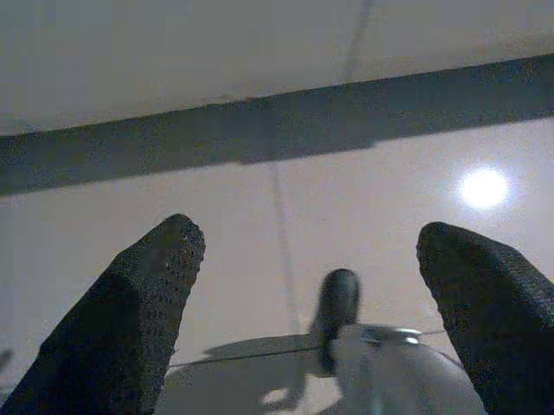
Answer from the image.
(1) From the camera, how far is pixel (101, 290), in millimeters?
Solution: ~66 millimeters
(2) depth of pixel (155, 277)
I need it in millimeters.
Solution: ~72 millimeters
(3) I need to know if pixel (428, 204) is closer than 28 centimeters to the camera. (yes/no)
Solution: no
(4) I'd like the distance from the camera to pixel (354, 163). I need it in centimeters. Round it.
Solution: ~68 centimeters
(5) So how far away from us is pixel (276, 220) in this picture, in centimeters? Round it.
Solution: ~67 centimeters
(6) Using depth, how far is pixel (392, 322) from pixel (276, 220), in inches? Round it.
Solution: ~11 inches
